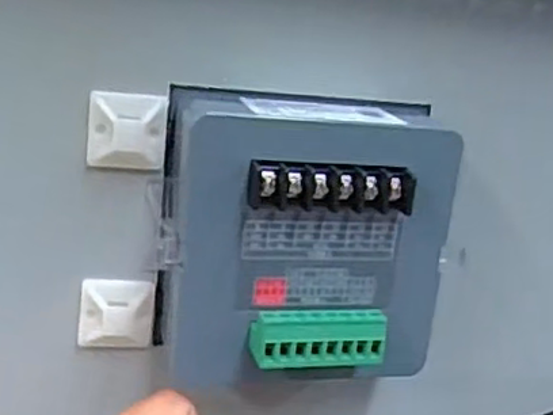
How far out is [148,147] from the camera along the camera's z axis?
0.271 m

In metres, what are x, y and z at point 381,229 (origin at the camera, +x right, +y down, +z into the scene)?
(0.035, 0.007, 0.271)

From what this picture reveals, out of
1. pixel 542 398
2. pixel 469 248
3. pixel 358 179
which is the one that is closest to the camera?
pixel 358 179

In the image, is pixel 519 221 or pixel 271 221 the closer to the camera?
pixel 271 221

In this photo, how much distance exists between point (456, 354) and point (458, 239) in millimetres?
57

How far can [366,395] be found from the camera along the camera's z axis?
0.329 metres

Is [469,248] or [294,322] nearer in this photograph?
[294,322]

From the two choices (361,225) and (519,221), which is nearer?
(361,225)

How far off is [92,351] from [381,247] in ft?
0.352

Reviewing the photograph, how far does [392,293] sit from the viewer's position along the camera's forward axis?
280 millimetres

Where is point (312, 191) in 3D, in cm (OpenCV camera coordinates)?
(1.1, -0.5, 25.5)

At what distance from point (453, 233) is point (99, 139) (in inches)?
7.15

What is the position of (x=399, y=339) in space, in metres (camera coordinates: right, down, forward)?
(0.043, 0.047, 0.287)

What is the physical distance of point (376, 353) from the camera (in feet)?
0.874

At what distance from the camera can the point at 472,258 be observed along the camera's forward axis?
37.7 cm

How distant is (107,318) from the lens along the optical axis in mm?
284

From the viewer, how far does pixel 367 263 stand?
274mm

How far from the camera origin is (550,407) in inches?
13.31

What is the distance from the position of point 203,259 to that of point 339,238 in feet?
0.148

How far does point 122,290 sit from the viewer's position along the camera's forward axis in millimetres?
284

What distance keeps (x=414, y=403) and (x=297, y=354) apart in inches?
3.72

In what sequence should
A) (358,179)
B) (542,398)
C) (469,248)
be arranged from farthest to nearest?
1. (469,248)
2. (542,398)
3. (358,179)

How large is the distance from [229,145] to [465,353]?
0.533 ft
